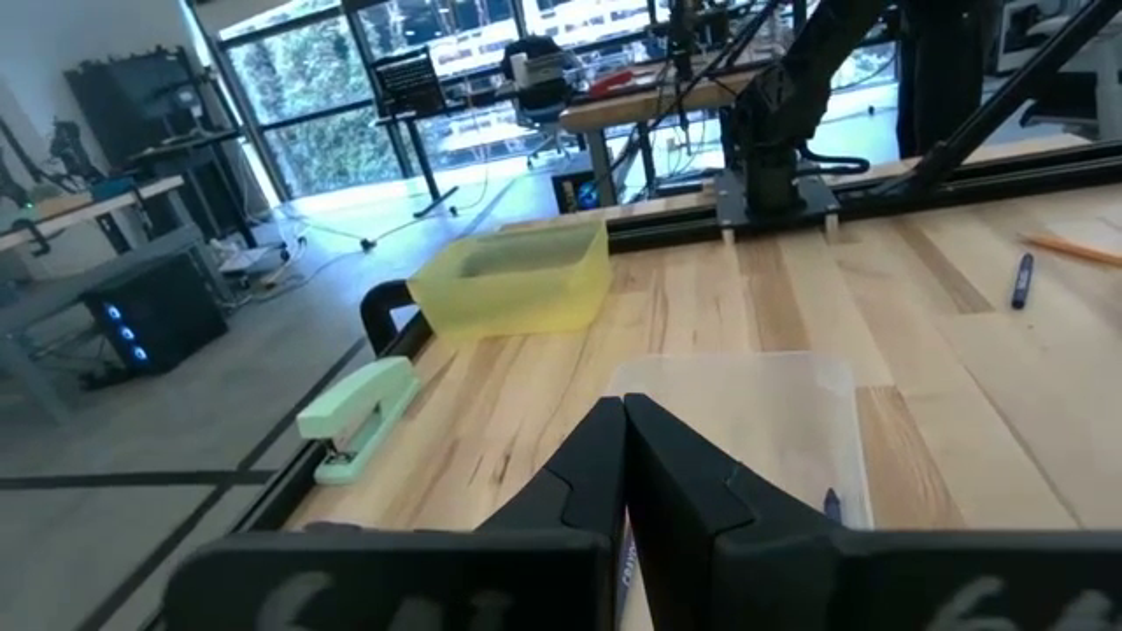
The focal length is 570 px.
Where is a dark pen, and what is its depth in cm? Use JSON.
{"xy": [1026, 260], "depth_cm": 45.3}
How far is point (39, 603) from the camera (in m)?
1.59
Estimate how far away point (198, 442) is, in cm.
218.3
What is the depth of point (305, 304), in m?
3.31
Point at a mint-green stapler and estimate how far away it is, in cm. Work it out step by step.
Location: (353, 414)
Endpoints: (333, 387), (381, 441)
Span in the image = √((381 − 333)² + (441 − 387)²) = 72 px
Real span ≈ 5.5 cm
Depth = focal length × real span ÷ span in the image = 570 × 5.5 ÷ 72 = 43.5 cm
